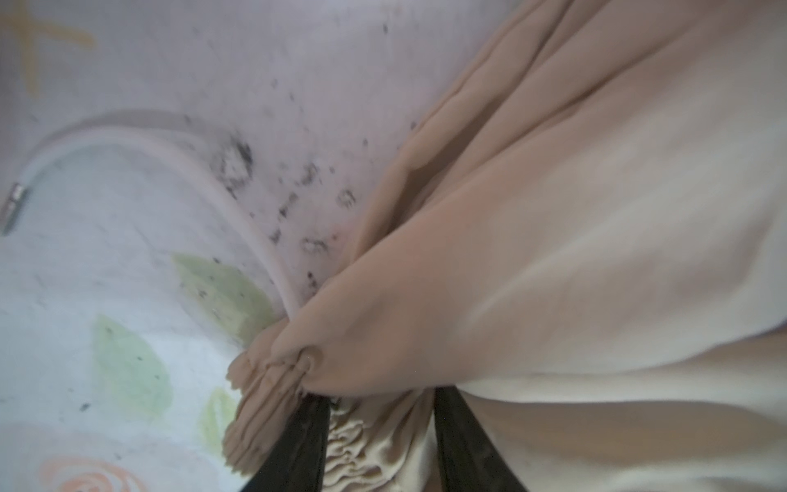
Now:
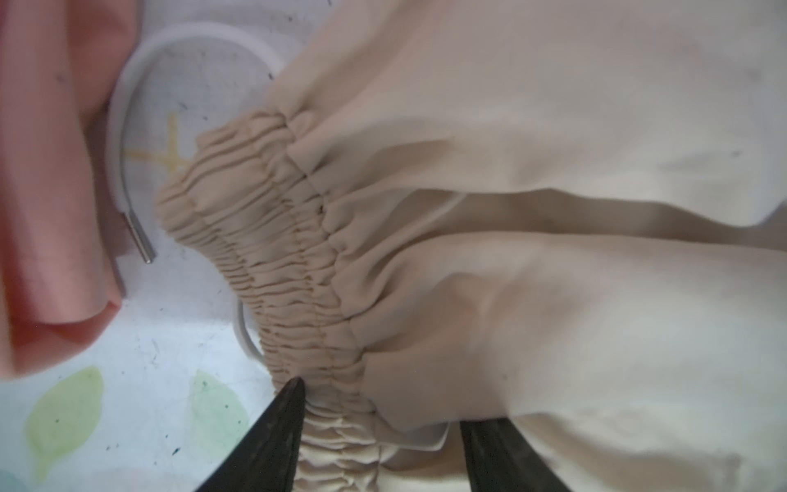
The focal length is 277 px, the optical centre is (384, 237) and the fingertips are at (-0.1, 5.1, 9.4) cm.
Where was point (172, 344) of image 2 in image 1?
[61, 280]
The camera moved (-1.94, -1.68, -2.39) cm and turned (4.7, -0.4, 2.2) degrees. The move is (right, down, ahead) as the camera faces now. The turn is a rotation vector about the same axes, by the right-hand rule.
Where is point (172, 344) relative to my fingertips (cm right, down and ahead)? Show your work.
In image 1: (61, 280)
Lens distortion: small
Corrected for the turn = (61, 280) rotated by (-4.7, 0.4, -2.2) degrees = (62, 316)
Parallax in x = 62 − 172 = -110 px
Pixels from centre = 62 − 384 = -322 px
Depth = (focal length × move right − pixels from centre × move ahead) ÷ parallax = (277 × (-1.94) − (-322) × (-2.39)) ÷ (-110) = (-537.38 − 769.58) ÷ (-110) = -1306.96 ÷ (-110) = 11.9 cm
Right of the camera ≈ -9.1 cm
Down from the camera ≈ 4.3 cm
Offset = (right, down, depth) − fingertips = (-9.1, 4.3, 11.9) − (-0.1, 5.1, 9.4) = (-9.0, -0.8, 2.5) cm
Would the fingertips close on that exact spot? no
